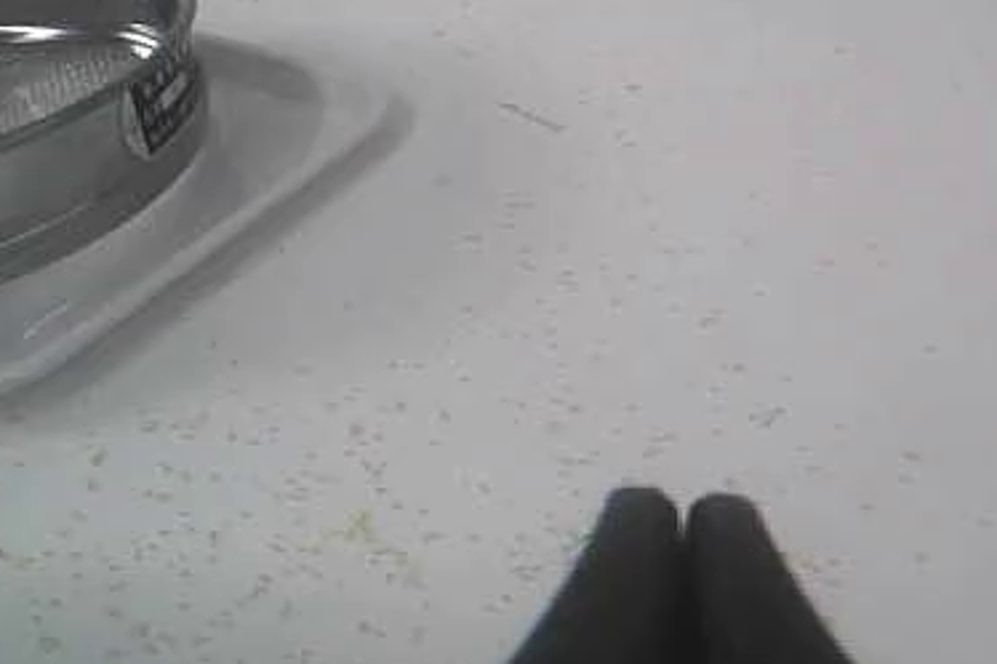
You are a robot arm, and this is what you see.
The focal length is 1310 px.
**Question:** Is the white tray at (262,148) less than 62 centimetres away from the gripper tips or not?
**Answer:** Yes

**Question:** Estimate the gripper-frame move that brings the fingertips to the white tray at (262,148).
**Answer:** Left 15.1 centimetres; down 6.7 centimetres; forward 37.1 centimetres

